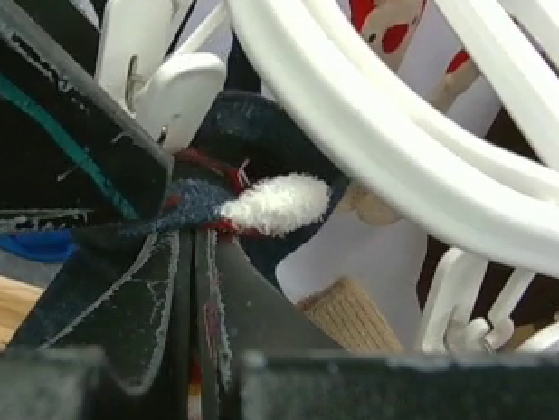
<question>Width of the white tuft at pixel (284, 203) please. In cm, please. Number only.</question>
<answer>1.0</answer>
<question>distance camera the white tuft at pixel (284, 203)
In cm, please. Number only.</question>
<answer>12.9</answer>
